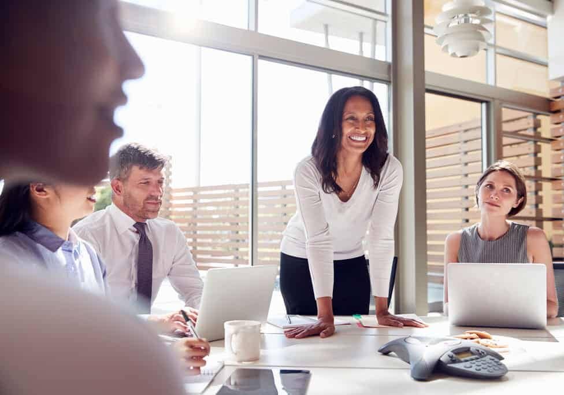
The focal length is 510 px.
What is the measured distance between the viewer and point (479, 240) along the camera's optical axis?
2.40 m

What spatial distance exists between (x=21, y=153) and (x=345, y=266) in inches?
83.3

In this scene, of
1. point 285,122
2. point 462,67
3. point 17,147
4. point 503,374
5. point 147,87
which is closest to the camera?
point 17,147

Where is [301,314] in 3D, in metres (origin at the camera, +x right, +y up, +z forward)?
(0.08, -0.48, 2.08)

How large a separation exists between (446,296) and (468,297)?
486 mm

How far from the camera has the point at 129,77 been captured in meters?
0.23

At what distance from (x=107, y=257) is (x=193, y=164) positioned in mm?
1448

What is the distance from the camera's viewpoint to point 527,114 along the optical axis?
5.55 m

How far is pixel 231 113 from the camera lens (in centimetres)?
360

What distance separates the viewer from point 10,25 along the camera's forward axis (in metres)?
0.20

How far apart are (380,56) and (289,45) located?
1047 millimetres

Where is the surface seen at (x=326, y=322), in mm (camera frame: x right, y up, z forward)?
(145, -406, 1658)

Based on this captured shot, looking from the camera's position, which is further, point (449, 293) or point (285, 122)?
point (285, 122)

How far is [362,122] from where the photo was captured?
6.71ft

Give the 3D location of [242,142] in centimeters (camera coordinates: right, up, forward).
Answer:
(-28, 39, 366)

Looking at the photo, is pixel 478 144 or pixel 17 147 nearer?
pixel 17 147

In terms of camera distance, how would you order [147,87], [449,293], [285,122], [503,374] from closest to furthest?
1. [147,87]
2. [503,374]
3. [449,293]
4. [285,122]

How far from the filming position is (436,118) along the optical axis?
4805 mm

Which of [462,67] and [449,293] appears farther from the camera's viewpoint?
[462,67]

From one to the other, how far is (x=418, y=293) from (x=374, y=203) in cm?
247

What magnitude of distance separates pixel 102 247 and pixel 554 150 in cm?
511

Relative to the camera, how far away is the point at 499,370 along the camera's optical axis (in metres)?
1.12

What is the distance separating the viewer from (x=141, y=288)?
204cm
